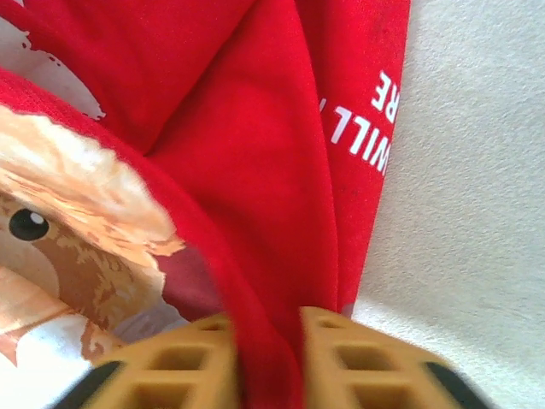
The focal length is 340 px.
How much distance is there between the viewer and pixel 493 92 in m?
0.091

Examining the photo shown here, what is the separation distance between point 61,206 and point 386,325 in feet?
0.337

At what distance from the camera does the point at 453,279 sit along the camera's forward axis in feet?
0.327

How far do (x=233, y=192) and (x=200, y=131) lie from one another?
0.022 metres

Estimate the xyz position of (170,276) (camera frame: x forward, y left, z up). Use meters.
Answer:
(0.094, 0.029, -0.020)

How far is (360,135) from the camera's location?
96mm

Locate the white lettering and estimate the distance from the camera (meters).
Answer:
(375, 128), 0.096 meters

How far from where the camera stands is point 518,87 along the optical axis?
89mm

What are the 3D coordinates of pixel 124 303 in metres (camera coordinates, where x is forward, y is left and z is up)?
(0.097, 0.043, -0.029)

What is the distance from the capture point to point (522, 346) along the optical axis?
9.8 centimetres

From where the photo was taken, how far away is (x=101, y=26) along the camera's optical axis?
10.3 centimetres

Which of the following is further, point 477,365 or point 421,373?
point 477,365

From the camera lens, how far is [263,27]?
0.319 feet

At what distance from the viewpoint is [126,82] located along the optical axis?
4.05 inches

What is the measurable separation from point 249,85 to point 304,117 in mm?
20

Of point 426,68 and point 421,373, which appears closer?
point 421,373

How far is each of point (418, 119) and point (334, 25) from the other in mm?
36

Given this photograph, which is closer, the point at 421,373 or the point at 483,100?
the point at 421,373
